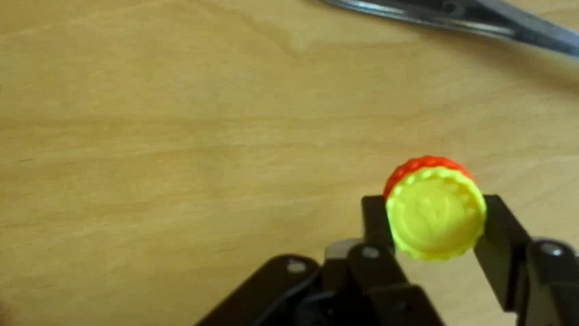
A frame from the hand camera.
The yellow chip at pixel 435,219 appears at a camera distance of 15 centimetres.
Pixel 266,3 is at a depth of 18 centimetres.
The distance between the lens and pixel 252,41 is 18 centimetres.
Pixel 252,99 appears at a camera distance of 19 centimetres.
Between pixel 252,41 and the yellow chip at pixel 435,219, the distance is 9 centimetres.
